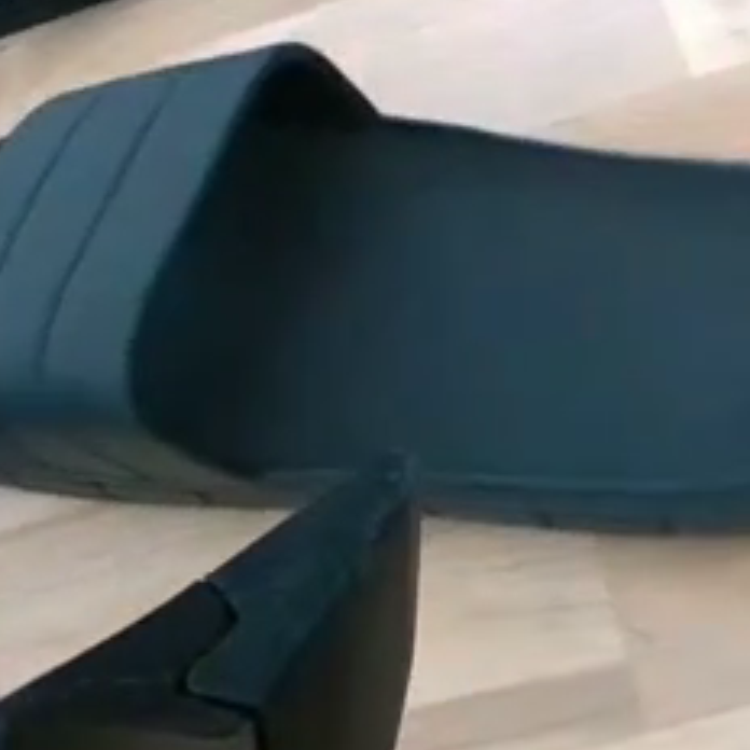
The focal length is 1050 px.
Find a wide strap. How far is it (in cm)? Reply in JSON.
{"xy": [66, 231], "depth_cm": 20.6}
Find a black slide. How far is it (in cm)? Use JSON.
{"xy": [237, 286], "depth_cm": 22.8}
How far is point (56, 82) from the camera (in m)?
0.320
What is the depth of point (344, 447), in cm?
21.3
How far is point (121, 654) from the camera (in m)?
0.062
